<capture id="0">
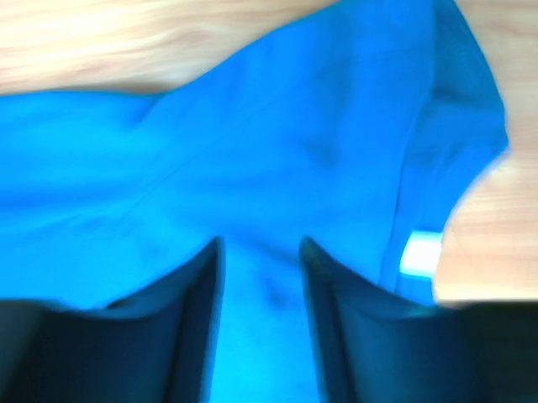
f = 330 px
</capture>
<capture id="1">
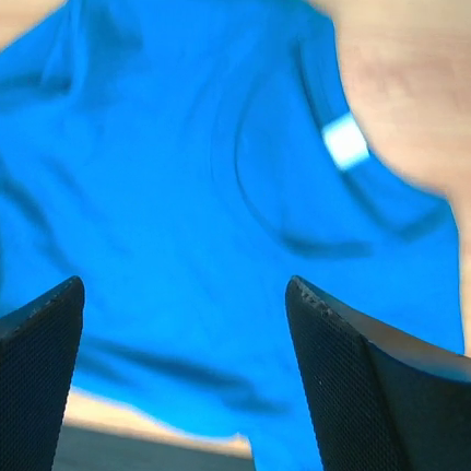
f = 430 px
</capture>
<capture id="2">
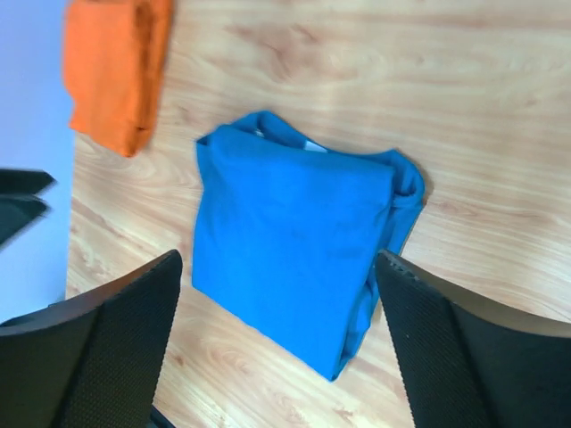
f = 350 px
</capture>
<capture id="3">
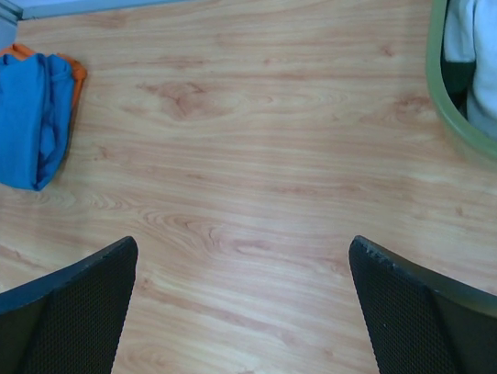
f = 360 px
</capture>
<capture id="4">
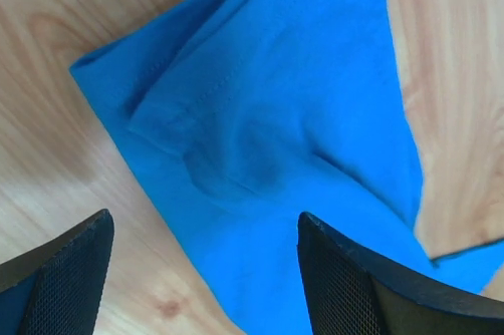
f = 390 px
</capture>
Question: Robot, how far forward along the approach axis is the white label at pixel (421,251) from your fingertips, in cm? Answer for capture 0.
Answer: 3.2

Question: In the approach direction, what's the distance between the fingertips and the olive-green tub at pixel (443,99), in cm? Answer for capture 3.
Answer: 11.4

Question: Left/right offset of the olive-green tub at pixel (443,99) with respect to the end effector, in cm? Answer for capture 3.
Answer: right 12.7

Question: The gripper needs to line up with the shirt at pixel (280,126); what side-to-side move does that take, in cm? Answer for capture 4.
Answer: right 3.4

